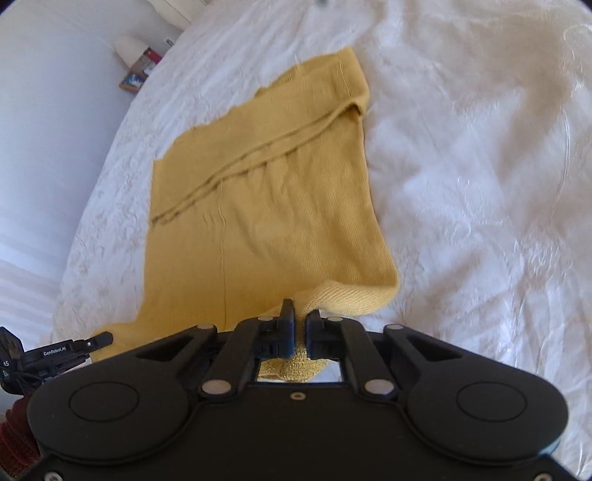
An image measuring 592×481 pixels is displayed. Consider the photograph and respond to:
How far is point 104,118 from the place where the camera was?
1.35 metres

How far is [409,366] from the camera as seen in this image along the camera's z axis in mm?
66

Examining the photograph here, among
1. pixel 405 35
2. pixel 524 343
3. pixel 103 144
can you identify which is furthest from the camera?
pixel 103 144

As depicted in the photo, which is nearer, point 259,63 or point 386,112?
point 386,112

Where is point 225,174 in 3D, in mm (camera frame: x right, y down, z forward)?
(-104, -96, 369)

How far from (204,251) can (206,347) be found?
0.29m

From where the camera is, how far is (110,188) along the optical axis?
687 millimetres

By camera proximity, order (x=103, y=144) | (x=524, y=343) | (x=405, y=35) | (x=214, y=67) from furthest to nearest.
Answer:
(x=103, y=144)
(x=214, y=67)
(x=405, y=35)
(x=524, y=343)

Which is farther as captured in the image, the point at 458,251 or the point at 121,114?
the point at 121,114

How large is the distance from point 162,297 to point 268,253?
0.669 ft

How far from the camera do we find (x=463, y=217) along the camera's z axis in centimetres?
18.8

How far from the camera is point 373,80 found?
289 mm

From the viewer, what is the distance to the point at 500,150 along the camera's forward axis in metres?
0.18

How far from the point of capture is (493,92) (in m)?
0.19

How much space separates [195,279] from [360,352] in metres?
0.31

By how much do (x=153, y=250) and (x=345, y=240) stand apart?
0.35 m

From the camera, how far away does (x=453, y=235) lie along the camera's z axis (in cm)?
18.7

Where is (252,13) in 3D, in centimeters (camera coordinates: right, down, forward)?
(-15.1, -74.0, 64.9)

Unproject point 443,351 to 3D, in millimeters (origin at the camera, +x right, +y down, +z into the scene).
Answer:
(44, 33, 71)

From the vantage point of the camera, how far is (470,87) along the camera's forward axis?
20.8cm

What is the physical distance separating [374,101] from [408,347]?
28.5cm

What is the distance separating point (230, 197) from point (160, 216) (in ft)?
0.65

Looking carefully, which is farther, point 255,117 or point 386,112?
point 255,117
